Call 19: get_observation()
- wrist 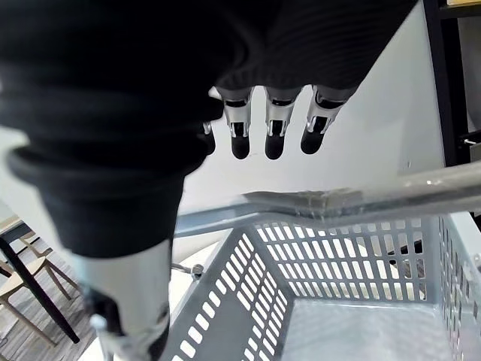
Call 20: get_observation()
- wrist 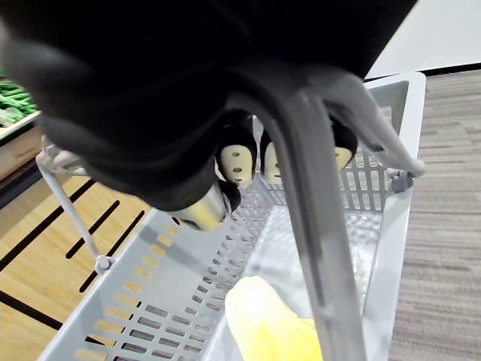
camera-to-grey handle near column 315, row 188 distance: 5.6 cm
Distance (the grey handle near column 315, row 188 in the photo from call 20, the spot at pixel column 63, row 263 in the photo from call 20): 67.8 cm
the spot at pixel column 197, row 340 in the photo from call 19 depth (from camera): 24.3 cm
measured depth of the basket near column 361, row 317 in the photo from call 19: 31.8 cm
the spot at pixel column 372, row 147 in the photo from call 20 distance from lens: 8.7 cm
